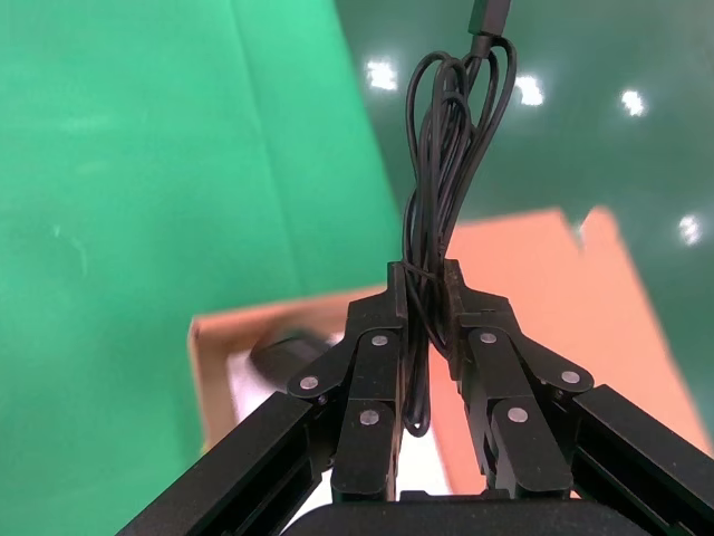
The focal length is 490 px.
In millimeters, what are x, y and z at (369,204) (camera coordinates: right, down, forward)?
(13, -61, 474)

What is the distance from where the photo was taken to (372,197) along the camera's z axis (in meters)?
0.479

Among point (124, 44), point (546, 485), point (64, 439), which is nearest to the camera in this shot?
point (546, 485)

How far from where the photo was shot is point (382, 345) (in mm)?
113

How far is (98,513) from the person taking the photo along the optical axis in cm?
30.4

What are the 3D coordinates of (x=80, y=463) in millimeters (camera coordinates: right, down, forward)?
(-170, 121, 311)

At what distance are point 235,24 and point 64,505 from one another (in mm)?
440

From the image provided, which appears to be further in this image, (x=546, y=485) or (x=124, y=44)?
(x=124, y=44)

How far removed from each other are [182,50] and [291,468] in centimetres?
46.6

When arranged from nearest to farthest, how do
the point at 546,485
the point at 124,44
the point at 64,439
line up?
the point at 546,485 < the point at 64,439 < the point at 124,44

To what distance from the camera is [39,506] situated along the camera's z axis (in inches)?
11.63

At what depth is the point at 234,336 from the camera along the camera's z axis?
14.30 inches

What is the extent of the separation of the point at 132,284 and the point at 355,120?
0.275 metres

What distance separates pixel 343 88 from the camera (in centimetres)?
52.4

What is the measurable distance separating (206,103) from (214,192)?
93mm

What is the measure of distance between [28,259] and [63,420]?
0.113m

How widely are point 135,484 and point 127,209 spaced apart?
0.198 metres

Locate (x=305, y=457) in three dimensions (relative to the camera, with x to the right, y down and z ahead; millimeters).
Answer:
(-10, 37, 95)

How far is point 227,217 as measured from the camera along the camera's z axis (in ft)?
1.356

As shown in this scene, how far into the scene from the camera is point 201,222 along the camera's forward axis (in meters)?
0.403

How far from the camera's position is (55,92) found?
402mm

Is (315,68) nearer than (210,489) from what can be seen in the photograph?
No
